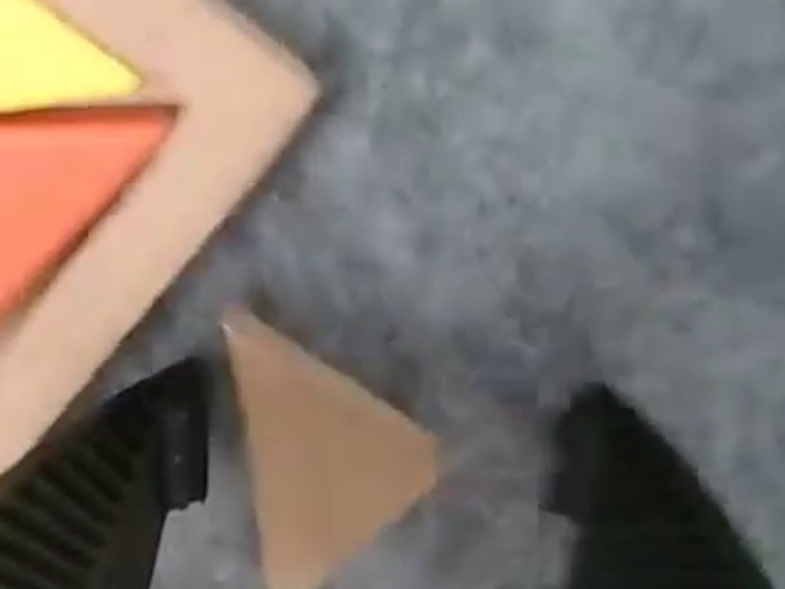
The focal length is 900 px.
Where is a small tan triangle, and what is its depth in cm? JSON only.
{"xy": [340, 463], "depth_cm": 11.5}
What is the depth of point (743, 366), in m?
0.117
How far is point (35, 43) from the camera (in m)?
0.090
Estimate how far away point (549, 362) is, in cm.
11.7
